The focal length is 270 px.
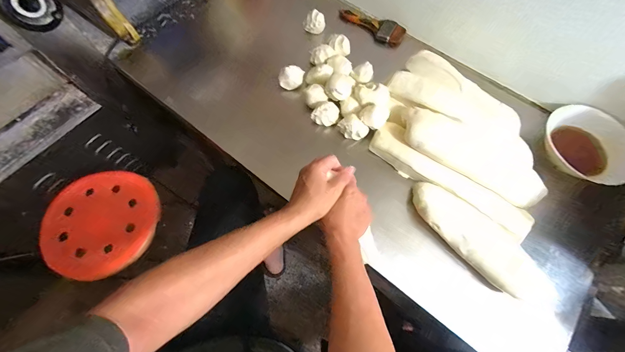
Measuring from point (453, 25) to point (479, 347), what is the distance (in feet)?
3.16

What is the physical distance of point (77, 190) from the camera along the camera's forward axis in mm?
702

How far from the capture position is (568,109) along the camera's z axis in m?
0.60

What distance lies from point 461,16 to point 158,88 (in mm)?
991

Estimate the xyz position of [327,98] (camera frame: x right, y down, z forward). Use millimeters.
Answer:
(36, -187, 644)

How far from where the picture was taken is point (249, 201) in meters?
0.68

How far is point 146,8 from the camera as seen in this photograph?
79.6cm

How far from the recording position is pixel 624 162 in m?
0.60

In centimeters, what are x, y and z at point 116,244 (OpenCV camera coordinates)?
(-48.6, 17.0, 66.2)

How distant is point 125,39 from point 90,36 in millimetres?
120

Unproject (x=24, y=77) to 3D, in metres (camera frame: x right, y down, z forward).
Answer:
(-0.765, -0.263, 0.711)

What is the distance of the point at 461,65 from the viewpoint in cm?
75.6

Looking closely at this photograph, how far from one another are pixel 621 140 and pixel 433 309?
607 millimetres

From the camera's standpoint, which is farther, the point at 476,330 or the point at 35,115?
the point at 35,115

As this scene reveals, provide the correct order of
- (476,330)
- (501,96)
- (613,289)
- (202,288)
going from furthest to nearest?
(501,96) → (476,330) → (613,289) → (202,288)

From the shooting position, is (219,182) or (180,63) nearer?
(219,182)

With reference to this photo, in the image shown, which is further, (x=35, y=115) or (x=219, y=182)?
(x=35, y=115)

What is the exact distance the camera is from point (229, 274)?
371 mm

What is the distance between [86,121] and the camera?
77.3 cm

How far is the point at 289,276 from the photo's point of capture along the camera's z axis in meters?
1.05

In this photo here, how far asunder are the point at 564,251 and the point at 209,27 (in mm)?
1092

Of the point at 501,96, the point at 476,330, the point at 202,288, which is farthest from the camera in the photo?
the point at 501,96

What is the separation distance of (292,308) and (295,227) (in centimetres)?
73.8
